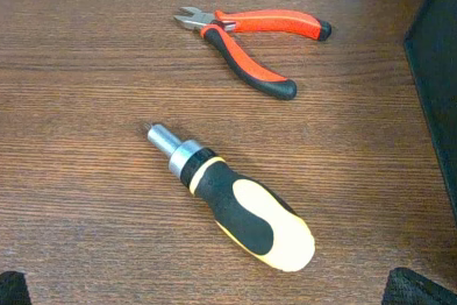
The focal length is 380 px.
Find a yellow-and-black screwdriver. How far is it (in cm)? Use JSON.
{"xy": [258, 220], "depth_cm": 17.3}
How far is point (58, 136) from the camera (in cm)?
23.6
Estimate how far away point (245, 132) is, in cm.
23.3
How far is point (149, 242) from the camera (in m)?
0.200
